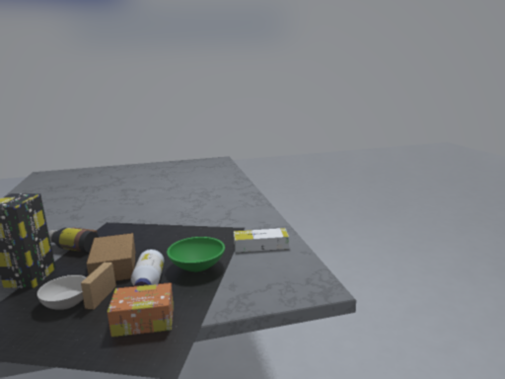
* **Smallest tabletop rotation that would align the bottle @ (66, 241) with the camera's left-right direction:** 19°
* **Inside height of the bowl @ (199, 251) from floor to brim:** 0.038 m
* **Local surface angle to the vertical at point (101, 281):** 1°
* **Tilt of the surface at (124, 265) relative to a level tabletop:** 90°
